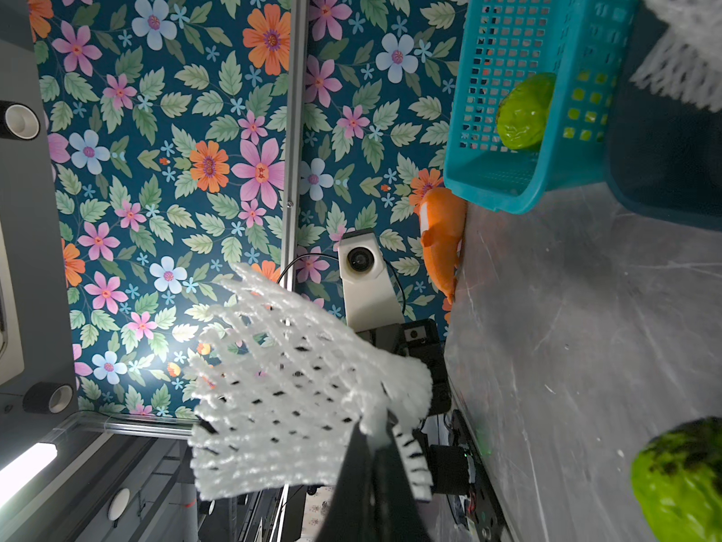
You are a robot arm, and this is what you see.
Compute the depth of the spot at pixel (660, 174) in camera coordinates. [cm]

17.9

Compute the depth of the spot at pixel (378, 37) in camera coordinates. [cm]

62.6

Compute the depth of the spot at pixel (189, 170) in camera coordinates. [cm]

69.0

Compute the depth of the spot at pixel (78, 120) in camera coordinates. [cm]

66.2

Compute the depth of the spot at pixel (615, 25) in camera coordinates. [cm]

17.3

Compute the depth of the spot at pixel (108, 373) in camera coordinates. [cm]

83.3

